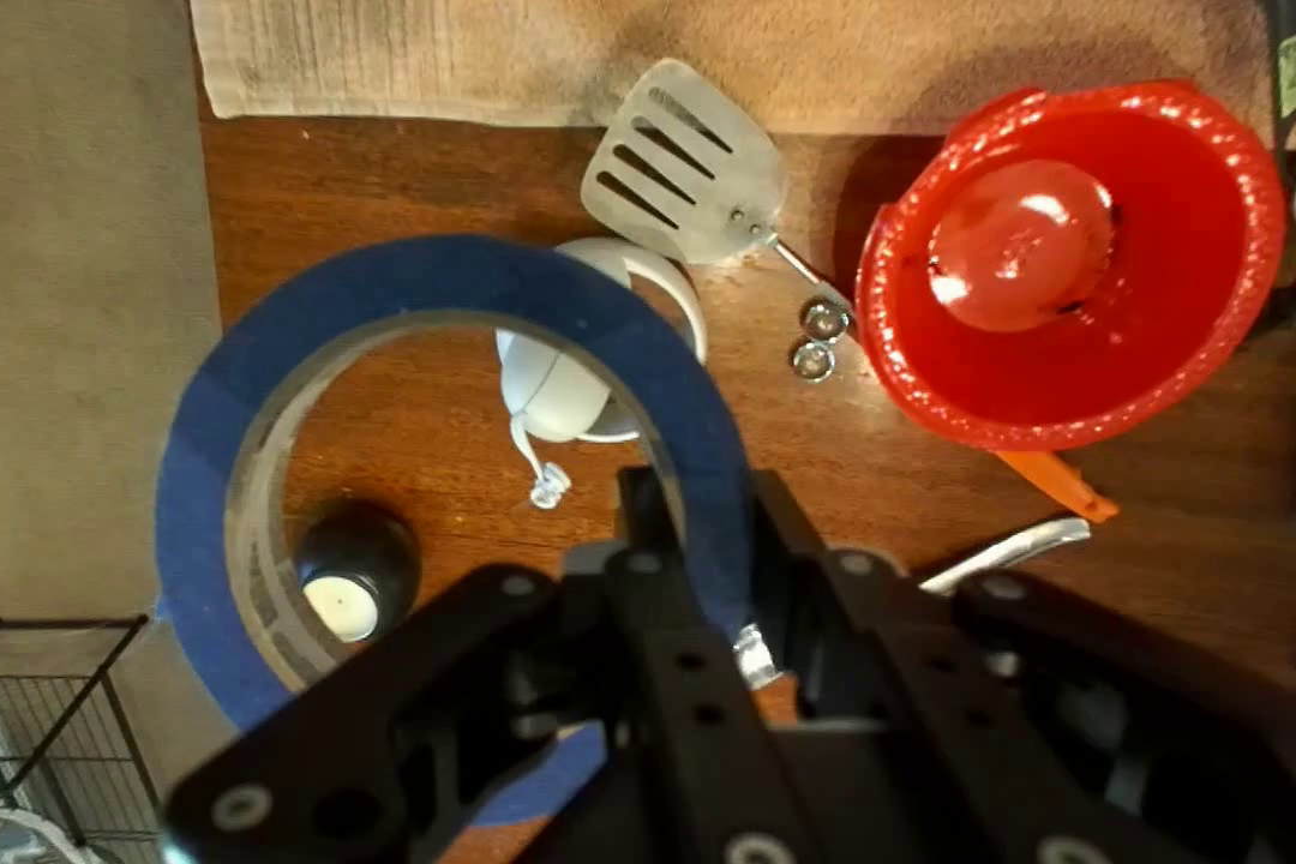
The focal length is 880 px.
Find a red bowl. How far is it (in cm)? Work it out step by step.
Location: (1053, 385)
Endpoints: (1057, 94), (1084, 443)
Span in the image = √((1084 - 1057)² + (443 - 94)²) = 350 px
Actual span ≈ 14.1 cm
Distance = focal length × actual span / span in the image = 880 × 14.1 / 350 = 35.5 cm
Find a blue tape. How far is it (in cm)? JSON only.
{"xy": [429, 280], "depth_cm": 15.2}
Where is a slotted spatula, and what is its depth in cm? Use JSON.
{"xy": [685, 175], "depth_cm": 36.2}
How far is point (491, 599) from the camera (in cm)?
11.6
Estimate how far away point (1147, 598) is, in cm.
44.6
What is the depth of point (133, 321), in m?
1.272
